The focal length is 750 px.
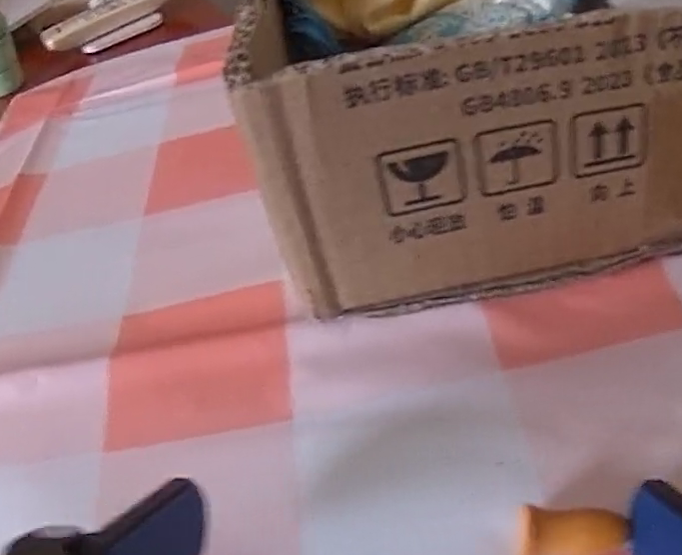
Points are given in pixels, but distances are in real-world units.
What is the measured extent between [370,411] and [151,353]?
73 mm

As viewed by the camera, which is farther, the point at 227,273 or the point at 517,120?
the point at 227,273

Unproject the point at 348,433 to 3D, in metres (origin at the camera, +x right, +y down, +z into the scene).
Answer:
(0.002, 0.039, 0.185)

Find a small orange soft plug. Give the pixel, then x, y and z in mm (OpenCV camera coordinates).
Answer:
(568,534), at (47, 54, 145)

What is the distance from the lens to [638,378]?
17.7 centimetres

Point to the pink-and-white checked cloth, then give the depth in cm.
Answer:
(189, 282), 24.5 cm

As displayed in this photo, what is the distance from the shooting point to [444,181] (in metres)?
0.18

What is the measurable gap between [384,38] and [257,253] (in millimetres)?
96

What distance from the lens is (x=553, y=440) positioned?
0.557ft

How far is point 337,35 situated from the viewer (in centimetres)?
26.8

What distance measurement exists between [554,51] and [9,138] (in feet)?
1.03

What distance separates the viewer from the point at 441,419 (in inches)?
7.18

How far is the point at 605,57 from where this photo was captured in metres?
0.16

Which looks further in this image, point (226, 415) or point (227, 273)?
point (227, 273)

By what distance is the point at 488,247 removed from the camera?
0.20 meters

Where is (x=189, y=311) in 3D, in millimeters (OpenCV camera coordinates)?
(-48, 10, 232)

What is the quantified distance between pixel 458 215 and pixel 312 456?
0.07 m

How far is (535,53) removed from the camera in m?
0.16

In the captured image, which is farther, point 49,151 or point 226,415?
point 49,151
